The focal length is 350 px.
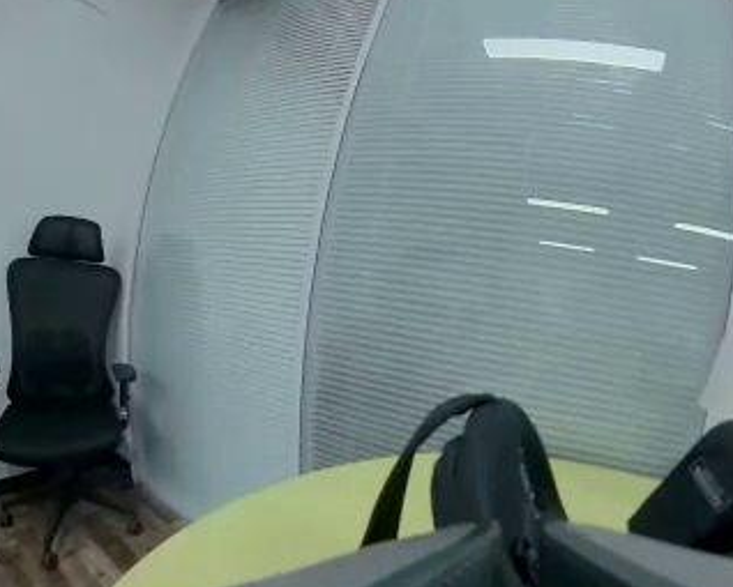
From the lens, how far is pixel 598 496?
0.507 m

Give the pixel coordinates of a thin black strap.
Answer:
(393, 496)

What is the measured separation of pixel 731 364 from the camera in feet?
1.092

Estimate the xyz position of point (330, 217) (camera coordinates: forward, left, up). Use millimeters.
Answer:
(1057, 106, 217)

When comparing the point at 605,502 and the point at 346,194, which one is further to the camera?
the point at 346,194

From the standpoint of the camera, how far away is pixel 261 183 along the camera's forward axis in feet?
4.041

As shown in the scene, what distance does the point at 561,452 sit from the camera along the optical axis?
2.196ft

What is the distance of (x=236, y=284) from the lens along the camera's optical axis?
1.247 metres

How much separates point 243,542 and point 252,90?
145.3cm

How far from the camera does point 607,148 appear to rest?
0.694 m

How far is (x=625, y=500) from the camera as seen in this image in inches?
18.75

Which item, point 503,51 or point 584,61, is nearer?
point 584,61

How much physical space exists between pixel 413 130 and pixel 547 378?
762mm

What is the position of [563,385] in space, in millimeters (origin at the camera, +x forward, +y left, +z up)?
(687, -442, -209)

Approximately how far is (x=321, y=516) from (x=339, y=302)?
601mm

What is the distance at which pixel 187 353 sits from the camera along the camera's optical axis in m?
1.395

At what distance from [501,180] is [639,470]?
80.6cm

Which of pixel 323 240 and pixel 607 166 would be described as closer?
pixel 607 166
